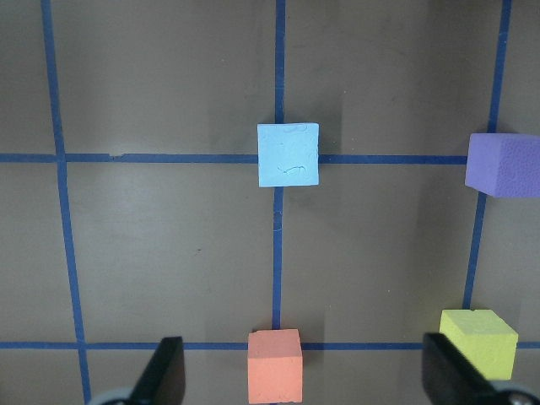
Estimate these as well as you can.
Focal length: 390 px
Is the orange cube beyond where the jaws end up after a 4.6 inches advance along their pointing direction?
yes
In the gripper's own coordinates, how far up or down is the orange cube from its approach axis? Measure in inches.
down by 5.6 inches
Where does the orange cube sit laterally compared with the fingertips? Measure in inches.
left by 0.4 inches
